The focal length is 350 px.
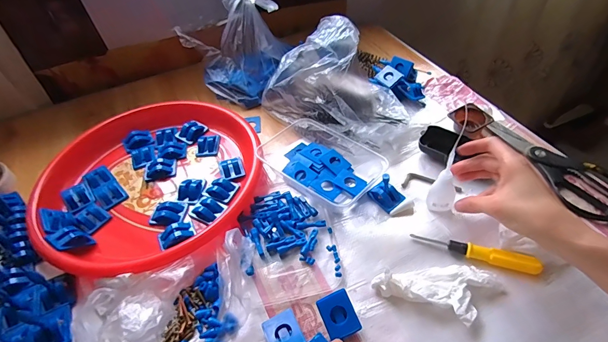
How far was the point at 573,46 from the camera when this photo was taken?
50.70 inches

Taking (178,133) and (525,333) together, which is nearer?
(525,333)

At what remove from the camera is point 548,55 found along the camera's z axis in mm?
1226

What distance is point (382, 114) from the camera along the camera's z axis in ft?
1.827

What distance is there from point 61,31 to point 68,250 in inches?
17.16

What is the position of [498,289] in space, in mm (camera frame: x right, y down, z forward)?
(215, 131, 373)

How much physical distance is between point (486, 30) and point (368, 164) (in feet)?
2.782

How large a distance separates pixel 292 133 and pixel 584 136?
1.609 m

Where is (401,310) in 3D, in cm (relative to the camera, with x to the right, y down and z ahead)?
(10.7, 15.2, 37.8)

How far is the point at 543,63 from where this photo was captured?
1.246m

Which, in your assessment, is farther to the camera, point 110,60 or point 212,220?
point 110,60

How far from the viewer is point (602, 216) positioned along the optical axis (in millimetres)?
417

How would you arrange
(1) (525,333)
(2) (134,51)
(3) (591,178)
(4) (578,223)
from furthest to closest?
(2) (134,51), (3) (591,178), (1) (525,333), (4) (578,223)

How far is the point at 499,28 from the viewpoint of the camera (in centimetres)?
102.2

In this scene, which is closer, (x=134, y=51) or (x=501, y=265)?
(x=501, y=265)

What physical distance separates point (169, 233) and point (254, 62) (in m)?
0.320

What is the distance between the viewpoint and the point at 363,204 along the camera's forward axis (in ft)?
1.557

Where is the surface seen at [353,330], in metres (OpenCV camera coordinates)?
(0.052, 0.163, 0.361)

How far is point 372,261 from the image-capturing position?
0.415 m

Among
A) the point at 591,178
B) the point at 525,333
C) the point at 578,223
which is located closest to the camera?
the point at 578,223

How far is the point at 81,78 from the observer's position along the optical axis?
722 mm

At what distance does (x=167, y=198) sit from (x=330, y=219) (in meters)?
0.234

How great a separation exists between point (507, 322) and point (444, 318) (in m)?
0.064
